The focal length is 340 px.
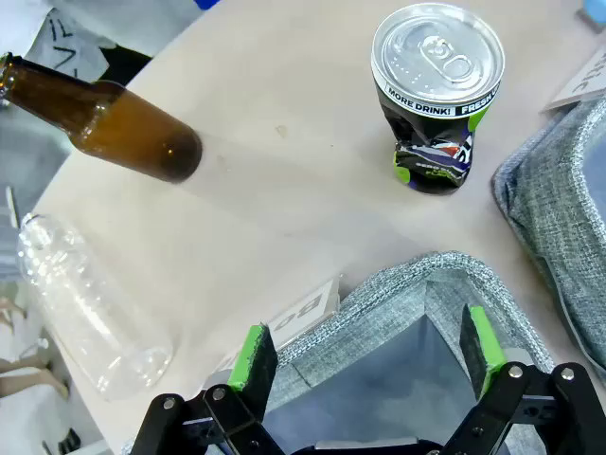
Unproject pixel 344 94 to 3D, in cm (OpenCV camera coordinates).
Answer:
(3.3, -11.1, 26.0)

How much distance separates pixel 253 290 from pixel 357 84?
185 millimetres

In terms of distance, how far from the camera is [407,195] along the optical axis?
240 millimetres

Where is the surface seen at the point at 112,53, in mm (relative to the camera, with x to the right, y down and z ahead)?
(-618, -578, 882)

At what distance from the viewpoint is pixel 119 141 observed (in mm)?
215

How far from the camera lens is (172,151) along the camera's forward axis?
26.1cm

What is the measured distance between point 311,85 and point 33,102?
0.702ft

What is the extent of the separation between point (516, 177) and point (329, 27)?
0.202 m

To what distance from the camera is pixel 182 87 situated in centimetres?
30.8

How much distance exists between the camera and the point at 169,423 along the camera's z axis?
0.082 m

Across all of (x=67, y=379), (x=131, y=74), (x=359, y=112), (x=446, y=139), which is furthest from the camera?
(x=67, y=379)

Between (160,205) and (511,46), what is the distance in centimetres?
34.5

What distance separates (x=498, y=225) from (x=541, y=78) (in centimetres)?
13.4

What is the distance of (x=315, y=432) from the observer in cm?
23.3

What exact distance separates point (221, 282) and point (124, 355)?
0.143 meters

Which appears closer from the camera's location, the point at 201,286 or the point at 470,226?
the point at 470,226

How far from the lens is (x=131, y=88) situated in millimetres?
332

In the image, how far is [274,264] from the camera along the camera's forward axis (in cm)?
26.4

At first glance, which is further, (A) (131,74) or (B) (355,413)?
(A) (131,74)

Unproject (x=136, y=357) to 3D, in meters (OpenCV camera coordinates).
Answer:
(-0.164, 0.123, 0.295)

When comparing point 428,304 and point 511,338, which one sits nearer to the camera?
point 511,338

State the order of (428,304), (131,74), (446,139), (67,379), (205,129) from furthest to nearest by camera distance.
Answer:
(67,379) → (131,74) → (205,129) → (428,304) → (446,139)

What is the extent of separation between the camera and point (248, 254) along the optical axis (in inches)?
10.63
